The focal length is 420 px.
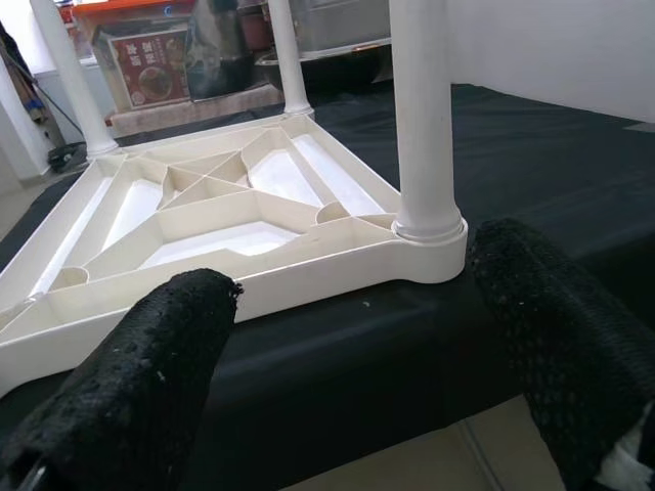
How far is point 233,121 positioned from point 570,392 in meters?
0.887

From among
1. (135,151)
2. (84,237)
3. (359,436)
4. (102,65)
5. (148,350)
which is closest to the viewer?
(148,350)

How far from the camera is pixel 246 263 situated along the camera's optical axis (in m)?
0.324

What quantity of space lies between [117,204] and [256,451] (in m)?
0.384

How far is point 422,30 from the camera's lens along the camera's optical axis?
0.223 m

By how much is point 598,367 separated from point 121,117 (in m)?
1.375

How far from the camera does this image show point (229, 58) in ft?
4.117

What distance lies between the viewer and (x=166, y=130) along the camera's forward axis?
0.913m

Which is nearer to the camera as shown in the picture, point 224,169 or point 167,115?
point 224,169

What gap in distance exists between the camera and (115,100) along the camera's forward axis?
1256mm

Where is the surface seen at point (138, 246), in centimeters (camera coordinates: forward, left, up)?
(39.0, 17.6, -0.3)

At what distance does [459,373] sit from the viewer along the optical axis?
291 millimetres

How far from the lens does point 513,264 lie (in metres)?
0.084

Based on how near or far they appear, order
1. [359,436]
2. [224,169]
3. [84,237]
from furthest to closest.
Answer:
[224,169] > [84,237] > [359,436]

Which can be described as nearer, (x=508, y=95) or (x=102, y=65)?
(x=508, y=95)

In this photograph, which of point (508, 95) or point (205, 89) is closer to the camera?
point (508, 95)

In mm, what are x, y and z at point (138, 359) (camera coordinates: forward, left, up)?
(63, 29, -18)

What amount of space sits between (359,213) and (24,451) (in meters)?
0.358

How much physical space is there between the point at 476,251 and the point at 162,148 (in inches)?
25.60

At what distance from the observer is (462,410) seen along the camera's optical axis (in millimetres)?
305

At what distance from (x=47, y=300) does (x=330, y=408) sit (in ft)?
0.706

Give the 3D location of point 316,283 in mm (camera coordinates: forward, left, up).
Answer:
(293, 7, -29)

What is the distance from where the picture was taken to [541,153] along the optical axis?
502mm
